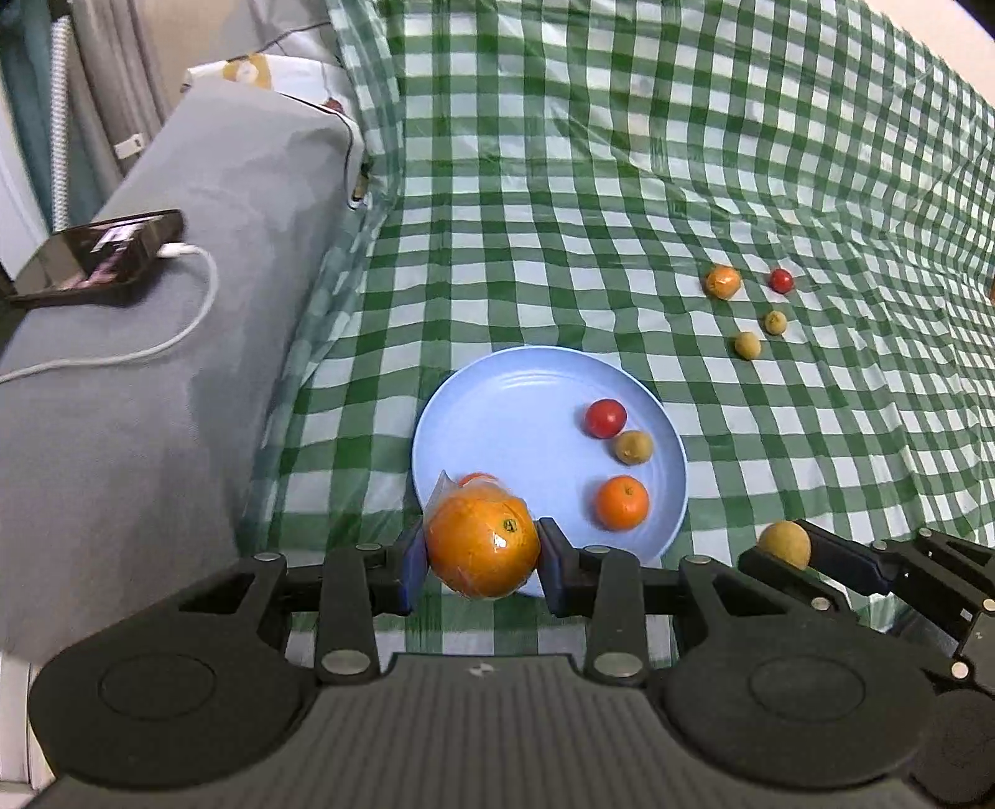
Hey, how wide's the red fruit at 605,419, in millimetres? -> Approximately 32 mm.
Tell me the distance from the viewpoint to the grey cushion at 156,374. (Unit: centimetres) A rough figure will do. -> 20 cm.
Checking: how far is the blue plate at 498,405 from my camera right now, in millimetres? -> About 352 mm from the camera.
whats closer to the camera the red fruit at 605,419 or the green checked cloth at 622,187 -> the red fruit
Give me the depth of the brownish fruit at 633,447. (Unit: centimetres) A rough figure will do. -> 32 cm or so.
